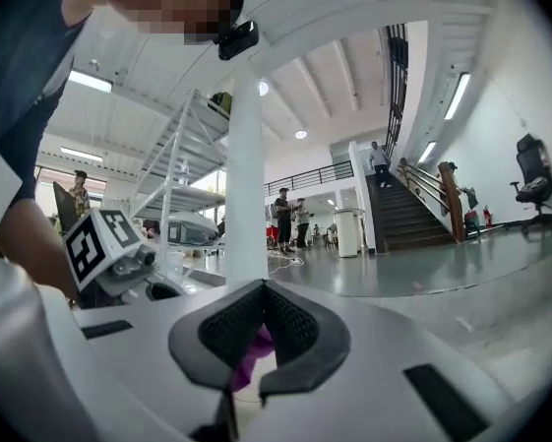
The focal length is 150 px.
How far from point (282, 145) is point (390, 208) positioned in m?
6.51

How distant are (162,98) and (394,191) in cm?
567.2

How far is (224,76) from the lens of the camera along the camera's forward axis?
149.5 cm

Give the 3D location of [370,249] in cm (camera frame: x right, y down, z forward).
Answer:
(152.4, 47.6, 219.5)

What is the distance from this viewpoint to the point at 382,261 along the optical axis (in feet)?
5.16

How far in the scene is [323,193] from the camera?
645.7 cm

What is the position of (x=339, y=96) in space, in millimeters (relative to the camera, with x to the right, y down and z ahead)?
(2786, -5161, 4845)

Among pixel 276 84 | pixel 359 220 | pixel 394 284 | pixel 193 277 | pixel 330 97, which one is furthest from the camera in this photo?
pixel 330 97

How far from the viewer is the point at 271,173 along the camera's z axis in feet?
26.20

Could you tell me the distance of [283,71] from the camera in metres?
3.71

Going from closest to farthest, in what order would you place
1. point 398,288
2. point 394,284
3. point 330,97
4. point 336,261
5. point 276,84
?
1. point 398,288
2. point 394,284
3. point 336,261
4. point 276,84
5. point 330,97

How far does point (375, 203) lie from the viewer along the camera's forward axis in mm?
2181

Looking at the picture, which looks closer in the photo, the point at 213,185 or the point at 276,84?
the point at 276,84

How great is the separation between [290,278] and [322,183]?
5.95 metres

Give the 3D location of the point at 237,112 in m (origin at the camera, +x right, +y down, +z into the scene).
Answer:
(-0.360, -1.033, 1.187)

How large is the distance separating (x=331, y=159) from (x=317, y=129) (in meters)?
1.80

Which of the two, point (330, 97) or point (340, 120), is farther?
point (340, 120)

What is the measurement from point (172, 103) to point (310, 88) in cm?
522.6

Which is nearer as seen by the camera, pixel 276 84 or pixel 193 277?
pixel 193 277

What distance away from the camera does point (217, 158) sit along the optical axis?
1.36 metres

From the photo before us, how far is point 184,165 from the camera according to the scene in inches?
38.12

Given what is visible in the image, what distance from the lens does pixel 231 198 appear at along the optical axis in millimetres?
1084

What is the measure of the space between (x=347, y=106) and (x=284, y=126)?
123.47 inches
